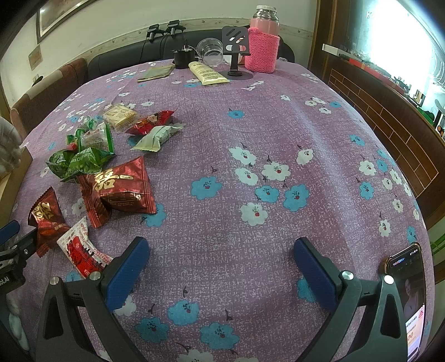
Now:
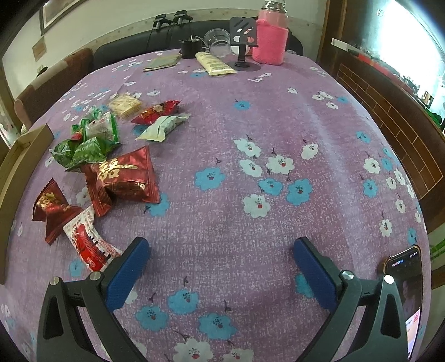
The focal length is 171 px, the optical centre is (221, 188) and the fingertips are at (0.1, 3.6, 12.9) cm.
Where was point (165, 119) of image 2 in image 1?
[160, 129]
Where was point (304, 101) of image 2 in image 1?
[297, 107]
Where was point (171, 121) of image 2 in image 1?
[166, 131]
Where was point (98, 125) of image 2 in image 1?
[93, 135]
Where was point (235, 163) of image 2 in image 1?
[231, 172]
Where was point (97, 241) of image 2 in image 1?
[93, 253]
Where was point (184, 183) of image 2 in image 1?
[180, 193]
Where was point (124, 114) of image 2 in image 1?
[119, 125]
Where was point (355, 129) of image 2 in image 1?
[349, 133]
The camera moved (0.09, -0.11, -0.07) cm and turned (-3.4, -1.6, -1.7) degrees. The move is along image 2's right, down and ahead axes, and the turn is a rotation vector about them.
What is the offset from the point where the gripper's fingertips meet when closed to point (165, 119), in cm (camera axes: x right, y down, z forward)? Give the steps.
In image 1: (160, 129)
Lens distortion: too large to triangulate
Depth by eye ≈ 16.2 cm
Right of the camera ≈ -5.8 cm
Down from the camera ≈ -7.2 cm
Offset = (right, down, depth) - fingertips = (-5.8, -7.2, 16.2) - (0.1, 3.6, 12.9) = (-5.9, -10.8, 3.3) cm
Would closing now pinch that exact spot? no
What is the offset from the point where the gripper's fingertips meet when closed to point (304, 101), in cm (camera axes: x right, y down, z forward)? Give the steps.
In image 1: (297, 107)
Lens distortion: too large to triangulate
Depth by eye ≈ 20.5 cm
Right of the camera ≈ 12.0 cm
Down from the camera ≈ -12.6 cm
Offset = (right, down, depth) - fingertips = (12.0, -12.6, 20.5) - (0.1, 3.6, 12.9) = (11.9, -16.2, 7.6) cm
Would closing now pinch that exact spot? no
